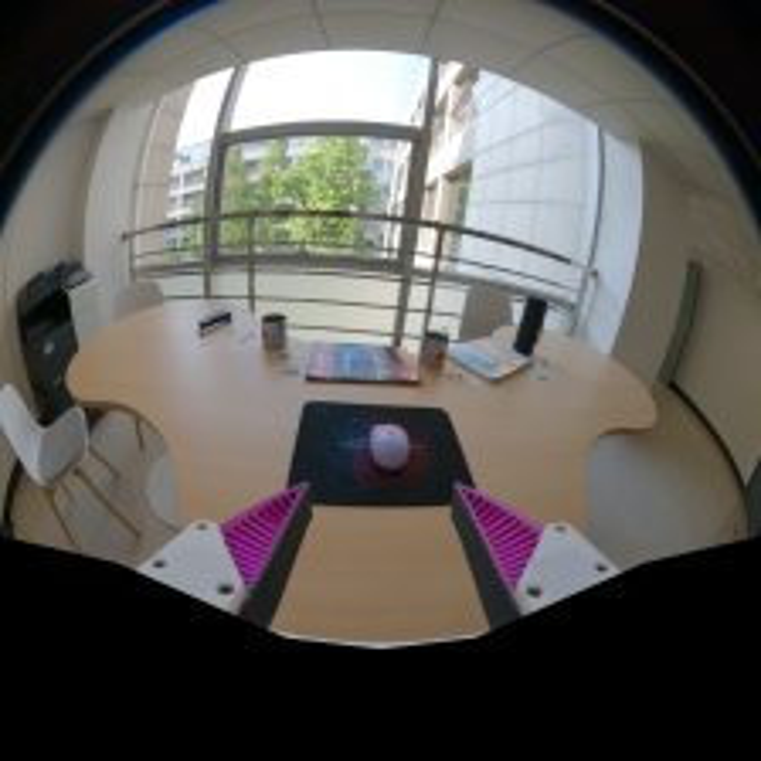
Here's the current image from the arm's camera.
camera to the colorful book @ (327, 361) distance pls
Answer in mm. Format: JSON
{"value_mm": 751}

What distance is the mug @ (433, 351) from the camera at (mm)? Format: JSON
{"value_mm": 770}

